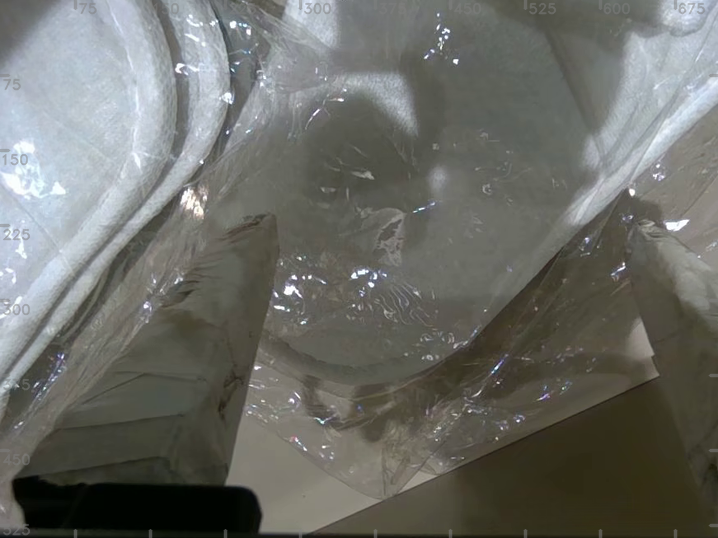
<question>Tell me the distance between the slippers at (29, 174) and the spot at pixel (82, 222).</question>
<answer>0.016 m</answer>
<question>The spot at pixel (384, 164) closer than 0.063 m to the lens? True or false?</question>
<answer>false</answer>
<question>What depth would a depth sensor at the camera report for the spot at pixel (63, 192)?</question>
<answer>0.143 m</answer>
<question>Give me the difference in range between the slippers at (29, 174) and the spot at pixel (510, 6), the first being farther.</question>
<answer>0.029 m</answer>
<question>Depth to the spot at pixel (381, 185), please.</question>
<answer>0.139 m</answer>
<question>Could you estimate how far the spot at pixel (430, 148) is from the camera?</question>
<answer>0.133 m</answer>
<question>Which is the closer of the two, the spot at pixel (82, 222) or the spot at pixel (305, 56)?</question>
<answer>the spot at pixel (305, 56)</answer>
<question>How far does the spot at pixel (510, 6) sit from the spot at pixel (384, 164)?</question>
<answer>0.047 m</answer>
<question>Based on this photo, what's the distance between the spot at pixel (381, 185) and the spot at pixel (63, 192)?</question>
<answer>0.081 m</answer>
